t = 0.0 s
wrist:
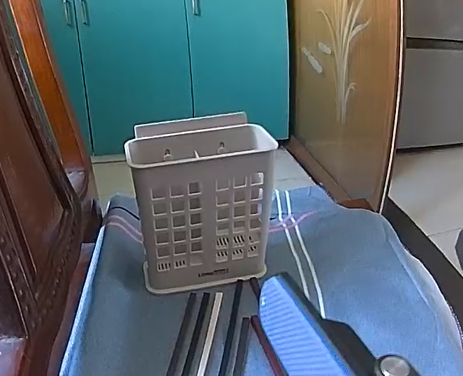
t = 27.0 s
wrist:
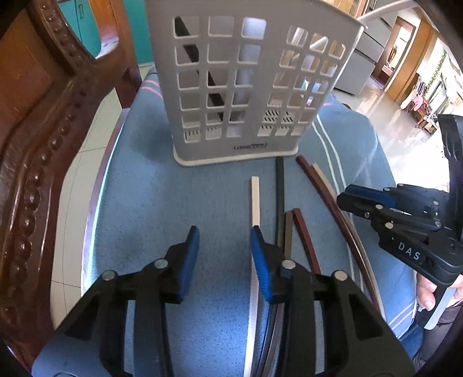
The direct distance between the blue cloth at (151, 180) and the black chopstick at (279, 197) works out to 0.11 m.
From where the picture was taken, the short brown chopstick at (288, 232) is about 0.14 m away.
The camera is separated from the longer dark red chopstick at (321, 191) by 0.16 m.
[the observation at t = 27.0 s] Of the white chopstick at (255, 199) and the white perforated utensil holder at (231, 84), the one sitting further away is the white chopstick.
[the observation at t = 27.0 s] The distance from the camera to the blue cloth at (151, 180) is 0.15 m.
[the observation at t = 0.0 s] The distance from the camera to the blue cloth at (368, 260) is 0.48 m.
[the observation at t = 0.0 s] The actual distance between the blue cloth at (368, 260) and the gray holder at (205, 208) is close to 0.21 m.
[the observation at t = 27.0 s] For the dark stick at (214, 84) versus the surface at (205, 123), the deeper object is the surface at (205, 123).
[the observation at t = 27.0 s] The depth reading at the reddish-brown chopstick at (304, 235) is 0.14 m.
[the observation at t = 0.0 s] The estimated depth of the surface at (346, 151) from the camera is 1.41 m.
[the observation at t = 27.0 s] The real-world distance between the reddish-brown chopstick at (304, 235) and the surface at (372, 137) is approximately 0.21 m.
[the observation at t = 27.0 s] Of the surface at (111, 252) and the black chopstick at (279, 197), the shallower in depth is the surface at (111, 252).
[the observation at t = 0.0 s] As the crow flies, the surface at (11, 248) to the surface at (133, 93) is 1.43 m.
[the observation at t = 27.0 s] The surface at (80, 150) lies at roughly 0.68 m from the camera.
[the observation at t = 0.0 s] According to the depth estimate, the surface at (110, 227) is 0.50 m from the camera.
